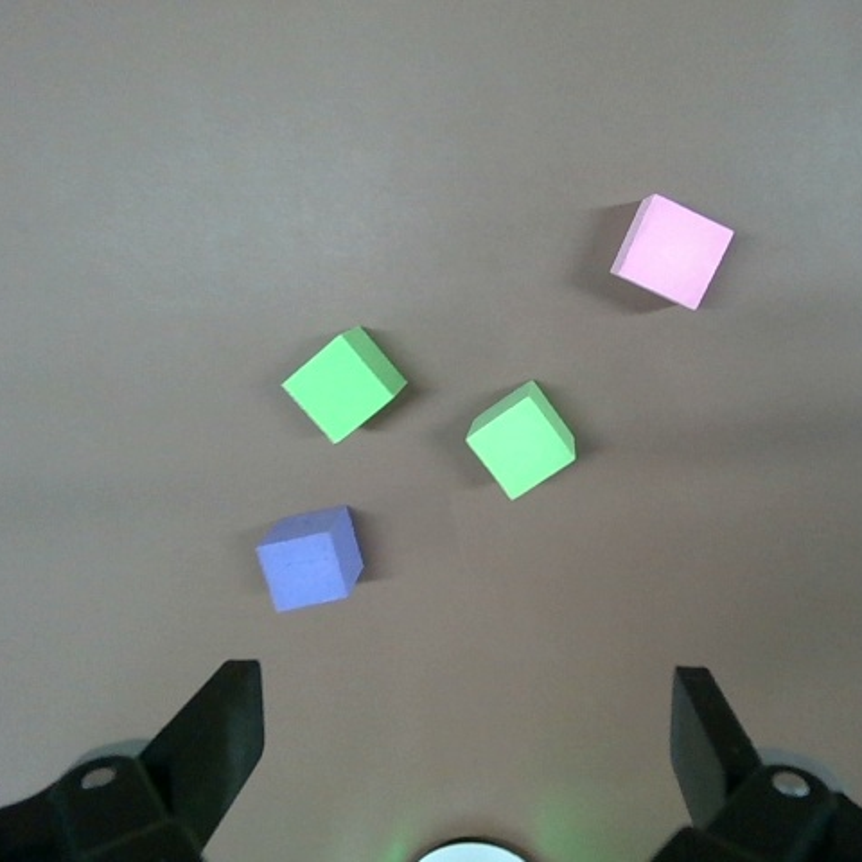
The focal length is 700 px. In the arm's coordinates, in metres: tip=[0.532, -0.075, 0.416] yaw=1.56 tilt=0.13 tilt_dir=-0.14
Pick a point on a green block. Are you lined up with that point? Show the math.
Green block: at (519, 439)
Where the gripper would land: (506, 415)
Gap right in the picture ≈ 0.009 m
Gap up in the picture ≈ -0.018 m
Picture right, in the arm's axes = (cos(yaw), sin(yaw)) = (cos(1.56), sin(1.56)) = (0.011, 1.000)
Picture up, in the arm's axes = (-sin(yaw), cos(yaw)) = (-1.000, 0.011)
Move = gap right × picture right + gap up × picture up = 0.009 × (0.011, 1.000) + (-0.018) × (-1.000, 0.011) = (0.018, 0.009) m
Target = tip + move = (0.532, -0.075) + (0.018, 0.009) = (0.550, -0.066) m
Distance to move = √(0.018² + 0.009²) = 0.02012 m
Lined up (within 0.02 m)? 0.02012 ≥ 0.02, so no
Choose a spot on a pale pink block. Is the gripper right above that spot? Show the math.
Pale pink block: at (672, 252)
Where the gripper would land: (506, 415)
Gap right in the picture ≈ 0.119 m
Gap up in the picture ≈ 0.115 m
Picture right, in the arm's axes = (cos(yaw), sin(yaw)) = (cos(1.56), sin(1.56)) = (0.011, 1.000)
Picture up, in the arm's axes = (-sin(yaw), cos(yaw)) = (-1.000, 0.011)
Move = gap right × picture right + gap up × picture up = 0.119 × (0.011, 1.000) + 0.115 × (-1.000, 0.011) = (-0.114, 0.120) m
Target = tip + move = (0.532, -0.075) + (-0.114, 0.120) = (0.418, 0.045) m
Distance to move = √((-0.114)² + 0.120²) = 0.166 m
Lined up (within 0.02 m)? 0.166 ≥ 0.02, so no
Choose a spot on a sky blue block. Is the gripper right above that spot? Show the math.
Sky blue block: at (309, 555)
Where the gripper would land: (506, 415)
Gap right in the picture ≈ -0.160 m
Gap up in the picture ≈ -0.113 m
Picture right, in the arm's axes = (cos(yaw), sin(yaw)) = (cos(1.56), sin(1.56)) = (0.011, 1.000)
Picture up, in the arm's axes = (-sin(yaw), cos(yaw)) = (-1.000, 0.011)
Move = gap right × picture right + gap up × picture up = -0.160 × (0.011, 1.000) + (-0.113) × (-1.000, 0.011) = (0.111, -0.161) m
Target = tip + move = (0.532, -0.075) + (0.111, -0.161) = (0.643, -0.236) m
Distance to move = √(0.111² + (-0.161)²) = 0.196 m
Lined up (within 0.02 m)? 0.196 ≥ 0.02, so no
